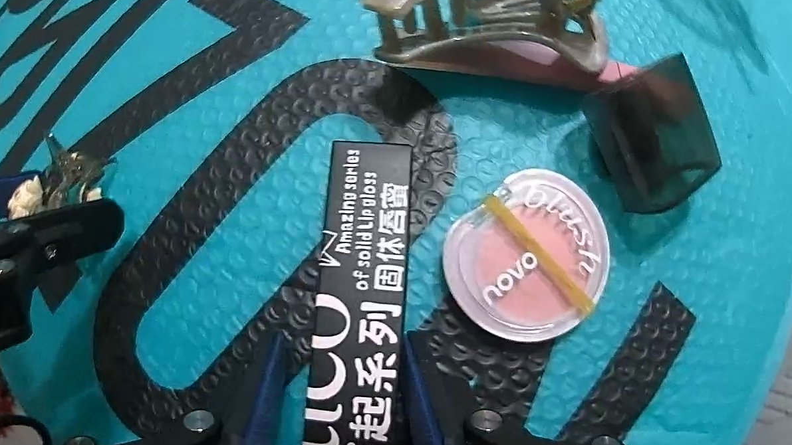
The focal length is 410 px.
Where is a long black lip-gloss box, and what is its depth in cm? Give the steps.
Pixel: (361, 299)
Endpoints: (315, 330), (401, 337)
Size in pixels = sqrt((401 - 315)**2 + (337 - 330)**2) = 86 px
Physical size ~ 2.4 cm
Depth = focal length * physical size / size in pixels = 410 * 2.4 / 86 = 11.4 cm
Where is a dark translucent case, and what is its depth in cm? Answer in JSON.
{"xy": [652, 139], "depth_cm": 10.1}
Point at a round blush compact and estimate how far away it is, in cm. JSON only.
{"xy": [527, 261], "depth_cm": 11.6}
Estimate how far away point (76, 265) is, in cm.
15.1
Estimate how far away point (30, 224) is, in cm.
9.9
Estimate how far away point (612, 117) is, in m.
0.107
